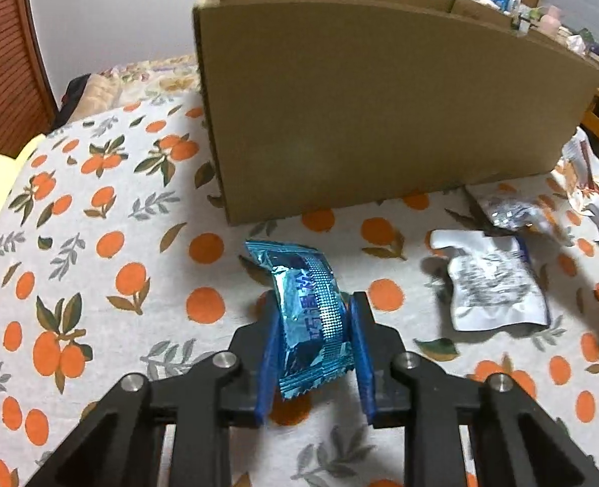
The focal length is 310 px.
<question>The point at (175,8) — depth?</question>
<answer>146.9 cm</answer>
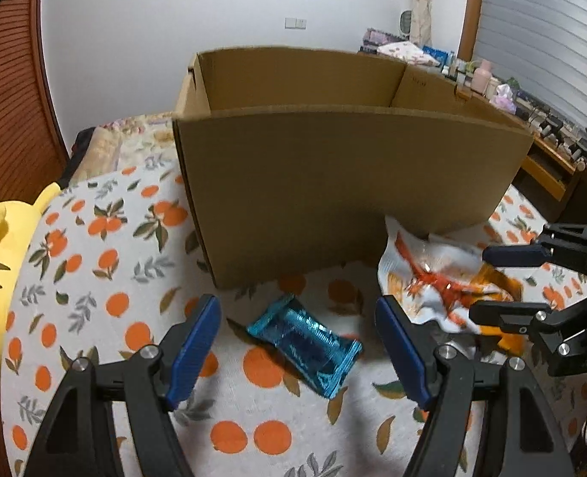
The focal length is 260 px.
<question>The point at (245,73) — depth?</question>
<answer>27.1 cm</answer>
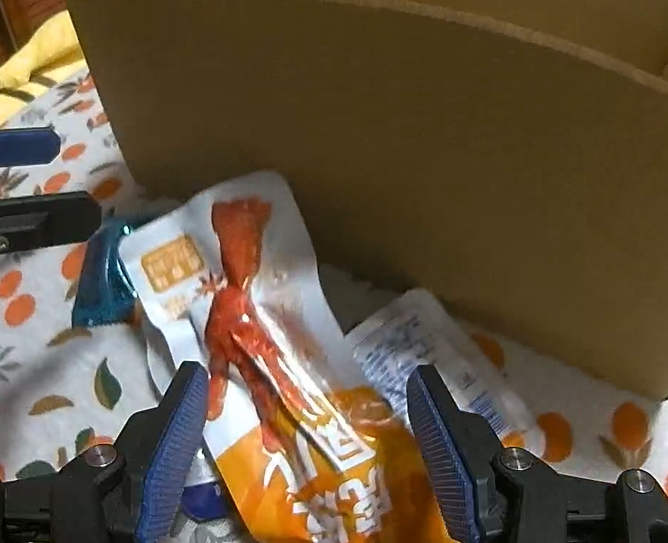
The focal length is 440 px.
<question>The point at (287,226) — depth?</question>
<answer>16.2 cm</answer>
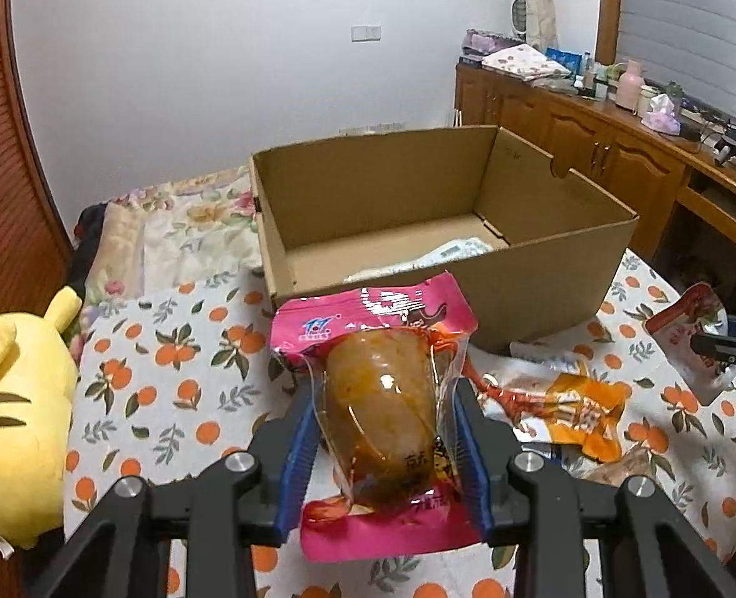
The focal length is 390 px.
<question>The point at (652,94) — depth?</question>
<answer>117.0 cm</answer>
